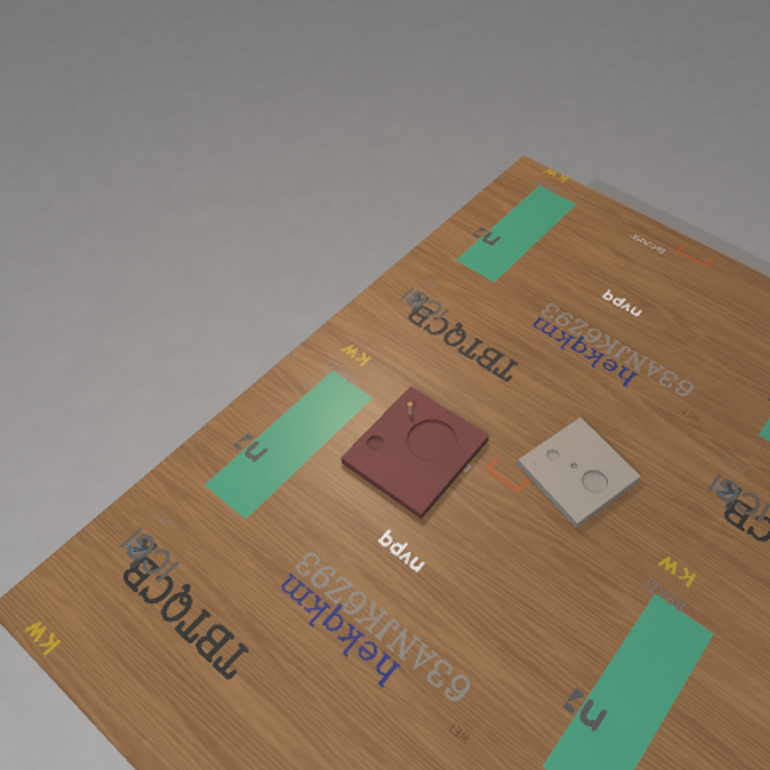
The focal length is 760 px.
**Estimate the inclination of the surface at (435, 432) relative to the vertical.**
89°

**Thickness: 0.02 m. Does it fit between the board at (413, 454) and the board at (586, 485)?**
Yes

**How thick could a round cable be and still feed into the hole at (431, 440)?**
0.05 m

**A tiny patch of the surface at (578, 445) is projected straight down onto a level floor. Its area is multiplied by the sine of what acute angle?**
90°

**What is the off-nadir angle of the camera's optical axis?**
36°

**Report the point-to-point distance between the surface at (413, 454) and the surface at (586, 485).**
0.17 m

